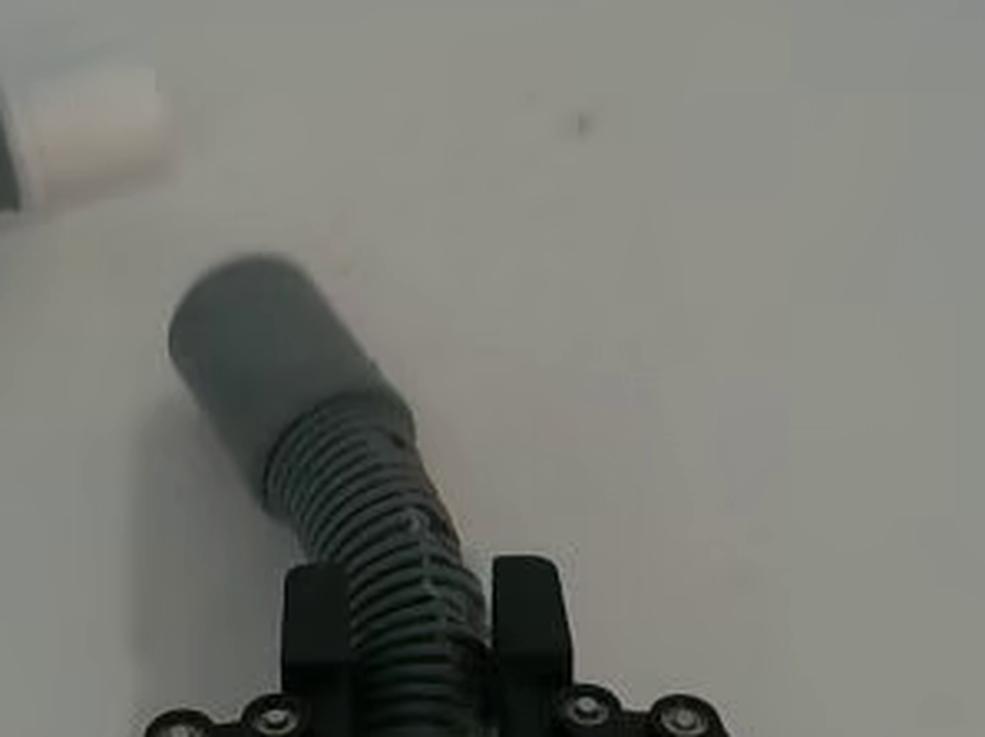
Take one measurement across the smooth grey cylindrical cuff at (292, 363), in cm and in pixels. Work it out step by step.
Physical size ≈ 2.3 cm
Edges: (209, 415), (347, 330)
Size in pixels = sqrt((347 - 209)^2 + (415 - 330)^2) = 162 px
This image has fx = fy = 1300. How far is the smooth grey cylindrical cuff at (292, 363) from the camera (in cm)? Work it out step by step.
Distance from the camera = focal length * physical size / size in pixels = 1300 * 2.3 / 162 = 18.5 cm
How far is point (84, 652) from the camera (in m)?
0.177
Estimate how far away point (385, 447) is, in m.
0.173
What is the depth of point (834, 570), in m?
0.181
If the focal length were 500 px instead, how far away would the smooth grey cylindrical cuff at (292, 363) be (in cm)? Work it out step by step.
Distance from the camera = focal length * physical size / size in pixels = 500 * 2.3 / 162 = 7.1 cm
